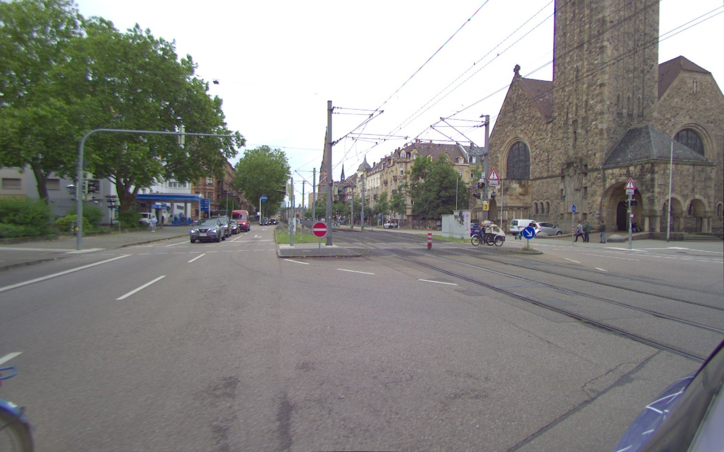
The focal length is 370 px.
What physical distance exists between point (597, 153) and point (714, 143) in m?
17.5

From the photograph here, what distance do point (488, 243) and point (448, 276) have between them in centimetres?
1339

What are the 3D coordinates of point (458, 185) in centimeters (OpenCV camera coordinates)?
(1686, -576, 6212)

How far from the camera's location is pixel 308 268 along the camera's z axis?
11104 mm

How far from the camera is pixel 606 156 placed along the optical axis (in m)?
37.5

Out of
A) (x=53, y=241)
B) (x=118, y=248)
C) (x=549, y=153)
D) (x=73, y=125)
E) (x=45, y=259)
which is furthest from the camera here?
(x=549, y=153)

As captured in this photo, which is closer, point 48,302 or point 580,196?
point 48,302

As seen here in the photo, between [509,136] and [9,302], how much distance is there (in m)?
54.9

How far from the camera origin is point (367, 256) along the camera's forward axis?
47.4 ft

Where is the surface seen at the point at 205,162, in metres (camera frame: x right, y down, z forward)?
(-17.51, -6.51, 43.14)

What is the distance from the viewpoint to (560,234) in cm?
3661

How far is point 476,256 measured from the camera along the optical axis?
48.6 ft

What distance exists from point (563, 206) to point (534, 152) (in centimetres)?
837

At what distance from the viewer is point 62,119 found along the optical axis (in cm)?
3001

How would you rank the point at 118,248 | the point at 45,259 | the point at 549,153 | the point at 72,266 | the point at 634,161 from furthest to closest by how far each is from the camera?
the point at 549,153, the point at 634,161, the point at 118,248, the point at 45,259, the point at 72,266

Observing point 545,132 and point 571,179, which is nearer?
point 571,179

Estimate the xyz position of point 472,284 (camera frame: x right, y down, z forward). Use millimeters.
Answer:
(2587, 1353, 8396)

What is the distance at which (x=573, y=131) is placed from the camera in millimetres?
41261

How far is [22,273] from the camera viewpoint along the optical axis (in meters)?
10.8

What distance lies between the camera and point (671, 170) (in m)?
32.5

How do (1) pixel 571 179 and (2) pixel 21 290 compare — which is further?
(1) pixel 571 179

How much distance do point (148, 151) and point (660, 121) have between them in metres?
51.7

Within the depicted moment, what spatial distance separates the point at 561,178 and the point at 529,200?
5.25 m
